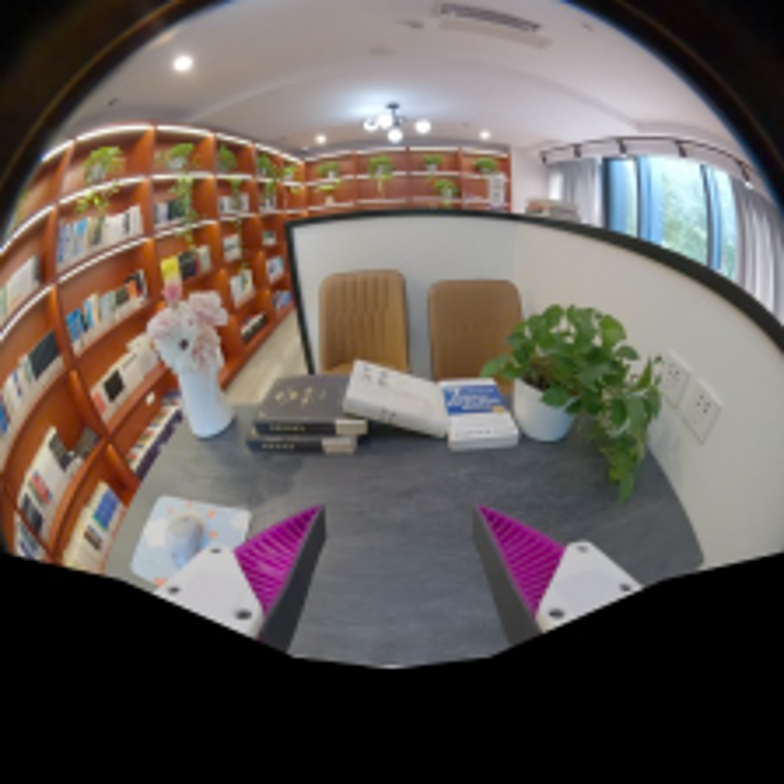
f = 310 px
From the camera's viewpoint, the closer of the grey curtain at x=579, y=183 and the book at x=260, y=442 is the book.
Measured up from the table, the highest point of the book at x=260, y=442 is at 3.0 cm.
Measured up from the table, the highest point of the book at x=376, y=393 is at 10.5 cm.
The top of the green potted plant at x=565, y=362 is 27.3 cm above the table.
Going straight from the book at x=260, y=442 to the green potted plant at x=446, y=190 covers 457.3 cm.
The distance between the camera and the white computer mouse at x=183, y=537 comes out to 37.3 cm.
